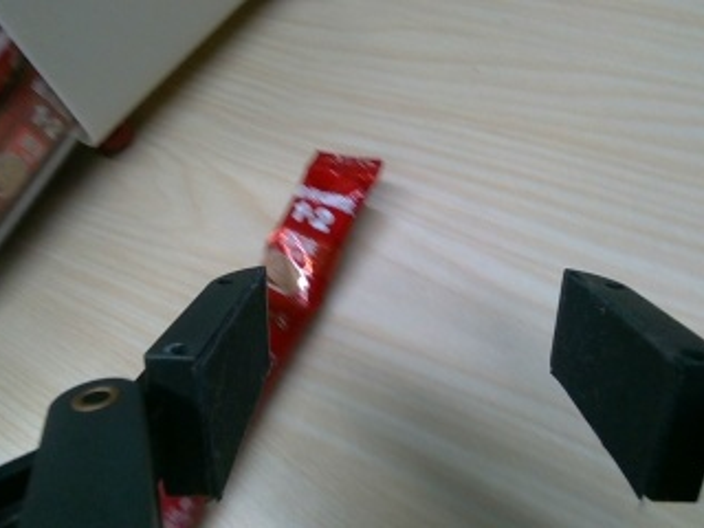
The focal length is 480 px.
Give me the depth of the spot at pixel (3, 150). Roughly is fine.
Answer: ~6 in
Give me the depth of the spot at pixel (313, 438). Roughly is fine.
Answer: ~5 in
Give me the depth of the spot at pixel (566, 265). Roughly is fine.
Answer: ~6 in
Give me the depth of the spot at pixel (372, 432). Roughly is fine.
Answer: ~5 in
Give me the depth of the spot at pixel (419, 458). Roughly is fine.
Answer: ~5 in
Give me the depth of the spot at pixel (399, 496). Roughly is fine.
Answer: ~5 in
